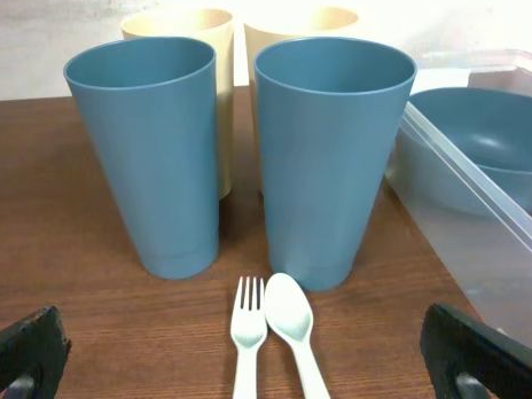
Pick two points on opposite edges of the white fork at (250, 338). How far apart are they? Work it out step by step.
Actual size ≈ 2.3 cm
Opposite edges: (232, 338), (265, 338)
Apparent size = 265 - 232 = 33 px
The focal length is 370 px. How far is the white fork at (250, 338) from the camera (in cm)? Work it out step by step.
Depth = focal length · actual size / apparent size = 370 · 2.3 / 33 = 25.8 cm
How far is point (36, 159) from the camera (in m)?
0.45
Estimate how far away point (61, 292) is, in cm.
29.6
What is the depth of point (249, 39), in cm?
28.7
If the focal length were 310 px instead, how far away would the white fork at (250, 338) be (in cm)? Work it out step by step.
Depth = focal length · actual size / apparent size = 310 · 2.3 / 33 = 21.6 cm
